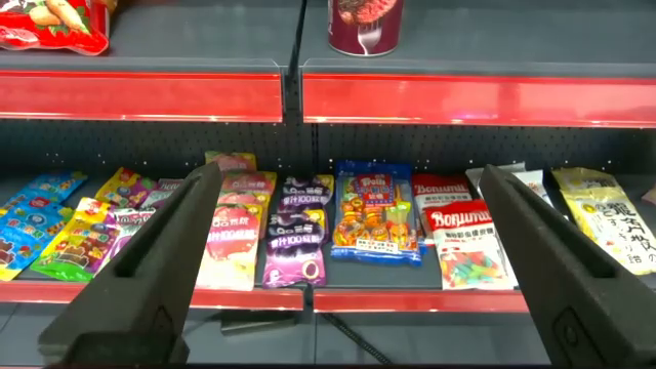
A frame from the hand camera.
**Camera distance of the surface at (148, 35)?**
Looks like 315 millimeters.

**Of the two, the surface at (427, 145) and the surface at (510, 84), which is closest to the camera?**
Pretty sure it's the surface at (510, 84).

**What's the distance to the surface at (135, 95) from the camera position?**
278 millimeters from the camera.

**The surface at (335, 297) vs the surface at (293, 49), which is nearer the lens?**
Closer: the surface at (293, 49)

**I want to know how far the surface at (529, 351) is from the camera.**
Somewhere near 877 millimeters.

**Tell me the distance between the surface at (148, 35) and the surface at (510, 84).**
That's roughly 328 millimeters.

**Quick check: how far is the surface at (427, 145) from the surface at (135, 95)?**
My estimate is 573 millimeters.

